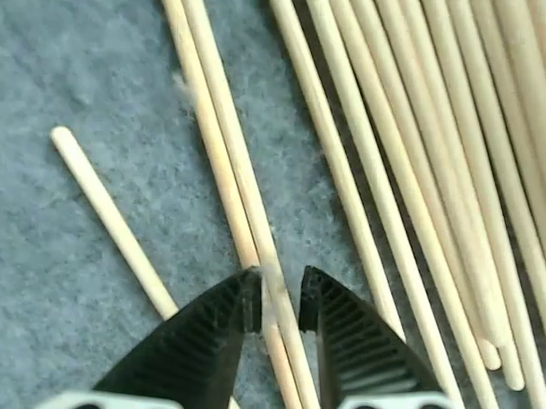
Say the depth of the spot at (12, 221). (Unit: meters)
Roughly 0.130 meters

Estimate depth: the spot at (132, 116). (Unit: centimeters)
Roughly 12.3 centimeters

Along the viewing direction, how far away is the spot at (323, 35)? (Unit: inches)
Roughly 4.6 inches

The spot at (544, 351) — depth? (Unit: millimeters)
Roughly 134 millimeters

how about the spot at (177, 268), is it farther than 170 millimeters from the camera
No

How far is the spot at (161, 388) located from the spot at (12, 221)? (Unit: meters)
Roughly 0.084 meters

